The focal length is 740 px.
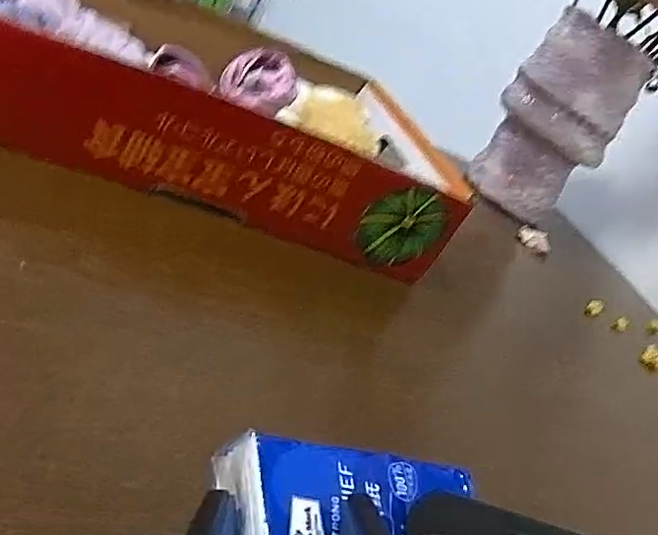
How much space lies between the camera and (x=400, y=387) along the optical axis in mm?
371

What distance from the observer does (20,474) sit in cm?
20.7

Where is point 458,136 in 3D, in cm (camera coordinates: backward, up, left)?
(-127.6, 23.4, -23.0)

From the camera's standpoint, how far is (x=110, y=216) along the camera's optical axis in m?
0.360

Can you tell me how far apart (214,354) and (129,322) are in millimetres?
40

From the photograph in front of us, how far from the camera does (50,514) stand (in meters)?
0.201

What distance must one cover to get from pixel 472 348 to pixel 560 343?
0.417ft

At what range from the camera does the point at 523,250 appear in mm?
711

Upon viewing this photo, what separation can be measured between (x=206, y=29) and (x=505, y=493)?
42.3cm

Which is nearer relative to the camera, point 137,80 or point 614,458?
point 137,80

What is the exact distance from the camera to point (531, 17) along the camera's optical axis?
1.185 m

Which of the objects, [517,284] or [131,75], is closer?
[131,75]

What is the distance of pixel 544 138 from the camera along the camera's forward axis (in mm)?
763

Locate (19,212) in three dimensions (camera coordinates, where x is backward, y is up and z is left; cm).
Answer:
(-32.1, 2.7, 14.4)

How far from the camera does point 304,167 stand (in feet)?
1.358

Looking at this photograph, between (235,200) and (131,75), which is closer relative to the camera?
(131,75)

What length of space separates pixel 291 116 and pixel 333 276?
17.4cm

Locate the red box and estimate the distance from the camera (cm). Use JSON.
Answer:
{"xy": [199, 147], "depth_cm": 39.0}
